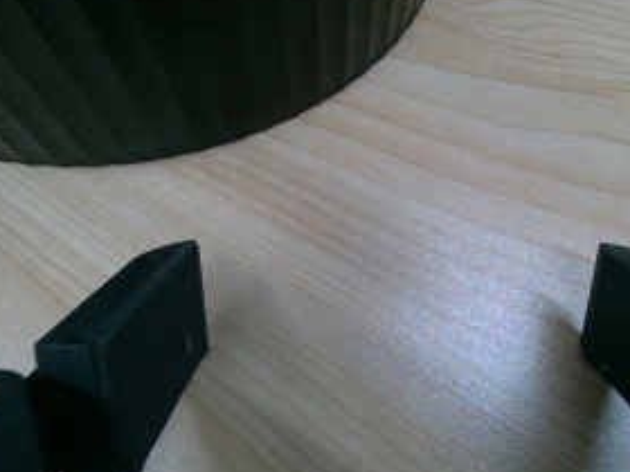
**Tell me the distance from the viewpoint to point (214, 309). Give it in centimeters. Leave out the unit.**
10.7

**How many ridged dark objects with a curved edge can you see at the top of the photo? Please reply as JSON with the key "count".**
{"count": 1}

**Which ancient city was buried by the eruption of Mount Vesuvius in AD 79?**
Pompeii was buried by that eruption, along with nearby towns such as Herculaneum.

**How far apart are point (214, 309) and point (478, 55) in real space, point to point? Give it in centimeters. Leave out the unit.**
10.3

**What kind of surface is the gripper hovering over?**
It's a pale surface with a wood-grain pattern.

**How far is point (235, 129) to the tabletop @ (552, 135)? Give it in centimeters. Leave out the unit.**
8.2

**What depth does the camera see the tabletop @ (552, 135) at? Give it in centimeters. Leave out the unit.**
12.3

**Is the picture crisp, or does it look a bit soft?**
A bit soft and grainy

